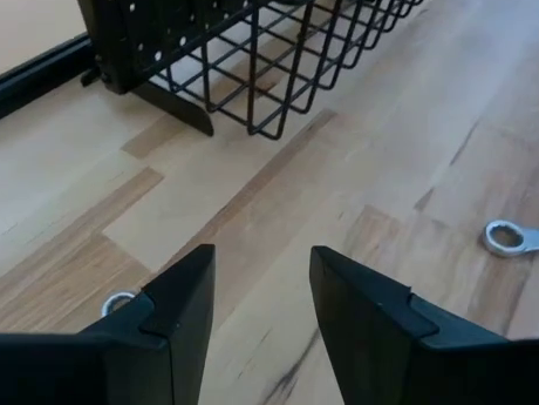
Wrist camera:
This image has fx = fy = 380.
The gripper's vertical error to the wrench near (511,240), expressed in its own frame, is 0.036 metres down.
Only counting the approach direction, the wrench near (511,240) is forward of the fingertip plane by 0.088 metres.
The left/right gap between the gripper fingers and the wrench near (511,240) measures 0.144 metres right.
